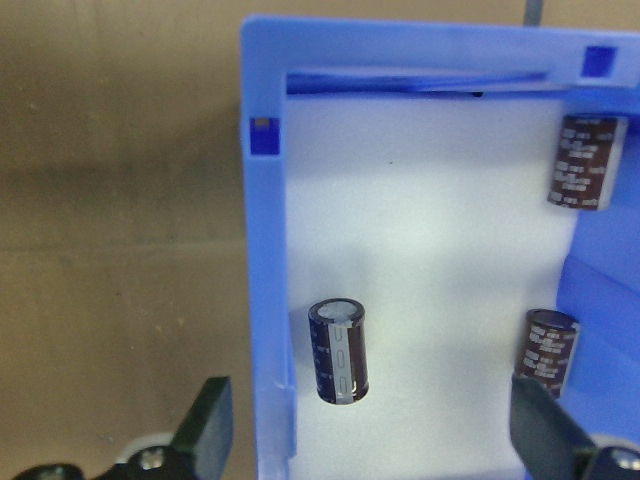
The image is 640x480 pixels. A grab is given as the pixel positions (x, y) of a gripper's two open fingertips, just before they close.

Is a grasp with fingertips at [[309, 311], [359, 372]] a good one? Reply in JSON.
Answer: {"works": false, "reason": "too_narrow"}

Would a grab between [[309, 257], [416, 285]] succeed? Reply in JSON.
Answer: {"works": false, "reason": "misses"}

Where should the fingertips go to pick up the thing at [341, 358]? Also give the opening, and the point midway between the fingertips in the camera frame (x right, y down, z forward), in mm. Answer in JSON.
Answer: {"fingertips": [[291, 346], [378, 338]], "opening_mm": 52, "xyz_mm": [6, 61, 276]}

